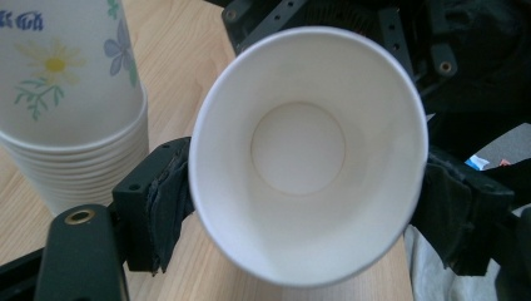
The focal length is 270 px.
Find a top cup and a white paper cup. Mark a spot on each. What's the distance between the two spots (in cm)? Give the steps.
Top cup: pixel (70, 90), depth ~ 11.0 cm
White paper cup: pixel (308, 147), depth ~ 12.7 cm
Difference across the image ~ 10.2 cm
Depth difference = 12.7 - 11.0 = 1.7 cm
Straight-line distance = sqrt(difference across the image**2 + depth difference**2) = sqrt(10.2**2 + 1.7**2) = 10.3 cm
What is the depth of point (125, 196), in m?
0.066
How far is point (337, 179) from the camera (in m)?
0.123
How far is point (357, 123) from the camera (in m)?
0.105
